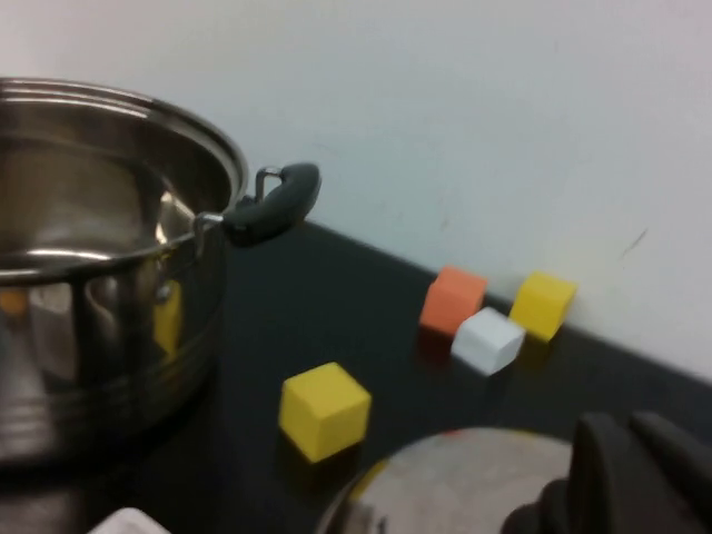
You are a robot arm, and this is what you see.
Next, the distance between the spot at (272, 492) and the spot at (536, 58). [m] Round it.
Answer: The direct distance between the spot at (272, 492) and the spot at (536, 58) works out to 0.34m.
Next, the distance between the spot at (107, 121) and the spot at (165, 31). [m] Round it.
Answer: The direct distance between the spot at (107, 121) and the spot at (165, 31) works out to 0.21m.
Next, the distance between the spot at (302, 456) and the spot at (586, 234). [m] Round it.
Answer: The direct distance between the spot at (302, 456) and the spot at (586, 234) works out to 0.28m.
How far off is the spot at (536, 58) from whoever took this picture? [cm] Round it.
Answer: Looking through the camera, the spot at (536, 58) is about 47cm away.
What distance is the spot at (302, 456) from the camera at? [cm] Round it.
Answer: The spot at (302, 456) has a depth from the camera of 37cm.
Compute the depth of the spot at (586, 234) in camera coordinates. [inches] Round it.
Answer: From the lens, the spot at (586, 234) is about 20in away.
